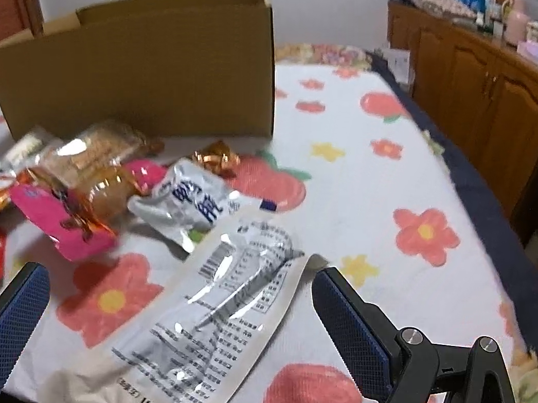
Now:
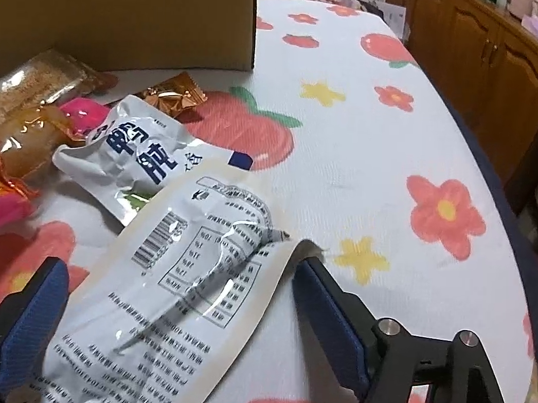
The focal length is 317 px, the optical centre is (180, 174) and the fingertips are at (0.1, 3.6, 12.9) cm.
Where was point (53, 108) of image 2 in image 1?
[123, 167]
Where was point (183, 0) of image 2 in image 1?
[218, 81]
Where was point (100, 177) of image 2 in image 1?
[167, 219]
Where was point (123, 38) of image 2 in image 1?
[169, 111]
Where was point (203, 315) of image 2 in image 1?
[250, 306]
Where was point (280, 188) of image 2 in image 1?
[297, 223]
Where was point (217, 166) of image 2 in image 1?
[251, 210]
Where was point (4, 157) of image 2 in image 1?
[94, 203]
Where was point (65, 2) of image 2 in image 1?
[121, 80]
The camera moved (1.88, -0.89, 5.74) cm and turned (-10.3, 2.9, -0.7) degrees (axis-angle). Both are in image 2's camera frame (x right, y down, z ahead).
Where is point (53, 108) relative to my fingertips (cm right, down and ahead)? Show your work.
Match in image 1: (123, 167)
Lens distortion: too large to triangulate
Depth by eye ≈ 16.4 cm
Right of the camera ≈ -7.1 cm
Down from the camera ≈ -3.7 cm
Offset = (right, down, depth) − fingertips = (-7.1, -3.7, 16.4) − (0.1, 3.6, 12.9) = (-7.2, -7.3, 3.5) cm
Would closing now pinch that exact spot? no
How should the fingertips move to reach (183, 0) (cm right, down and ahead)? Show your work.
Match in image 1: (218, 81)
Lens distortion: too large to triangulate
Depth by eye ≈ 19.0 cm
Right of the camera ≈ 0.2 cm
Down from the camera ≈ -11.7 cm
Offset = (right, down, depth) − fingertips = (0.2, -11.7, 19.0) − (0.1, 3.6, 12.9) = (0.1, -15.3, 6.1) cm
Would closing now pinch that exact spot? no
